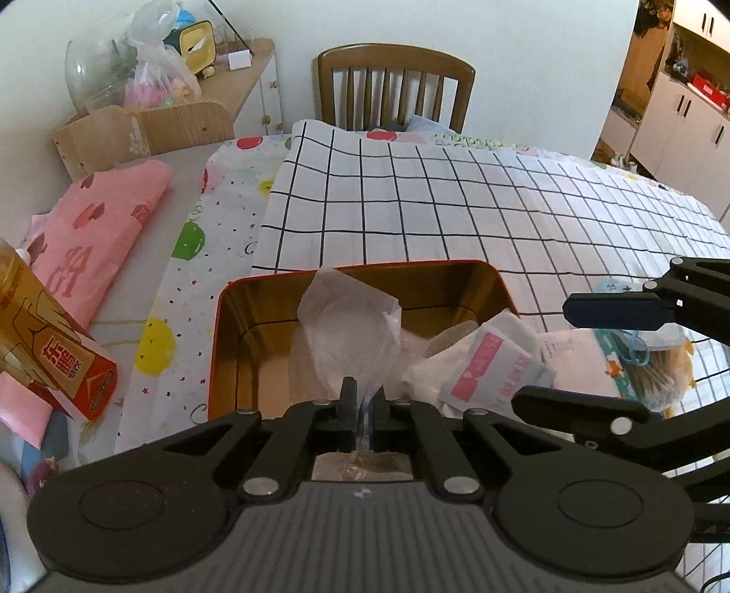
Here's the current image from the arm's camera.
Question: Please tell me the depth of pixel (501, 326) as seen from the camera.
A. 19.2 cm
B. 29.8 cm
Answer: A. 19.2 cm

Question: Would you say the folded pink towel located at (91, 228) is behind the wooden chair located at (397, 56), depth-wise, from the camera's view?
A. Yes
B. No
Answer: B. No

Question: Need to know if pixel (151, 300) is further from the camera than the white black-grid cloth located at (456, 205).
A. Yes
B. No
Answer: B. No

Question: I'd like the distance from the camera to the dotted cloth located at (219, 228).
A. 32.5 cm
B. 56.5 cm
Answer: A. 32.5 cm

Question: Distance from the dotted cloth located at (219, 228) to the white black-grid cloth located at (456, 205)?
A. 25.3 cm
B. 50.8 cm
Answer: A. 25.3 cm

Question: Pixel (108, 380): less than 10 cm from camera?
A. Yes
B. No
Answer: B. No

